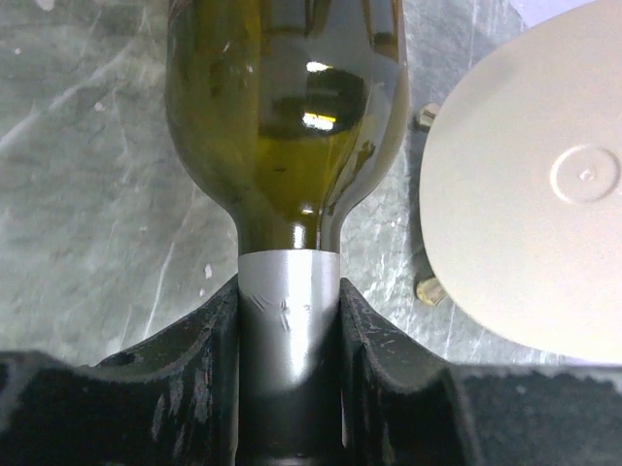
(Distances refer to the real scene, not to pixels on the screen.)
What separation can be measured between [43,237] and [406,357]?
14.8 centimetres

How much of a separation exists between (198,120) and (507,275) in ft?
0.818

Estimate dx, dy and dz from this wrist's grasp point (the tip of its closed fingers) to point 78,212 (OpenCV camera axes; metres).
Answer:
(-0.089, -0.027, 0.021)

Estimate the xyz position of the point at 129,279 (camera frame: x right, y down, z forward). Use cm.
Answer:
(-7.9, 2.0, 18.3)

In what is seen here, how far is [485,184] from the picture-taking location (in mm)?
302

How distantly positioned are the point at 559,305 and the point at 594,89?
0.447 ft

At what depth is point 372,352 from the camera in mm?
81

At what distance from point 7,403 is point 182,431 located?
40 millimetres

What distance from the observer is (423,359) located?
78mm

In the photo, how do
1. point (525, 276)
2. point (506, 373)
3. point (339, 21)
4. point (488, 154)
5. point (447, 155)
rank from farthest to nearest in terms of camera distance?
point (447, 155)
point (488, 154)
point (525, 276)
point (339, 21)
point (506, 373)

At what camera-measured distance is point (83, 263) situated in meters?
0.170

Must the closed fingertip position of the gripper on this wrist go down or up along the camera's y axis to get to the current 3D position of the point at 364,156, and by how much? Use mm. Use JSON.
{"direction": "up", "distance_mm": 39}

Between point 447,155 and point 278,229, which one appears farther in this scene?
point 447,155

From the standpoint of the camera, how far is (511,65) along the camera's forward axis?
29.7 centimetres

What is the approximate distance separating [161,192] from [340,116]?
0.398 feet

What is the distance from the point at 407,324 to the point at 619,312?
0.485 ft

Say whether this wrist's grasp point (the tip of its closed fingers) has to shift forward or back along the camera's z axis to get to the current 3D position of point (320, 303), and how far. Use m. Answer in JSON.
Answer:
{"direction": "back", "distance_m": 0.041}

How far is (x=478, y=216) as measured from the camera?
0.304 meters

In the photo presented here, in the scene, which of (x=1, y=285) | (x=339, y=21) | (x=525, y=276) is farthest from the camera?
(x=525, y=276)

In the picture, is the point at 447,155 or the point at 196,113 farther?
the point at 447,155

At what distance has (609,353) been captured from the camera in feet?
0.783

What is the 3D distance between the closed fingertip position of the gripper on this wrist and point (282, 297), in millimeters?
44

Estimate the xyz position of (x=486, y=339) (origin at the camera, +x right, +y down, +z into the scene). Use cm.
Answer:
(19.4, 11.7, 46.0)

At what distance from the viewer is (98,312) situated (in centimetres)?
17.3

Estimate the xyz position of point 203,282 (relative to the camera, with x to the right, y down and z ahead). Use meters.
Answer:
(-0.054, 0.024, 0.210)

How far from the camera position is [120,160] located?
18.4 centimetres

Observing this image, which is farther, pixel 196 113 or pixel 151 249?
pixel 151 249
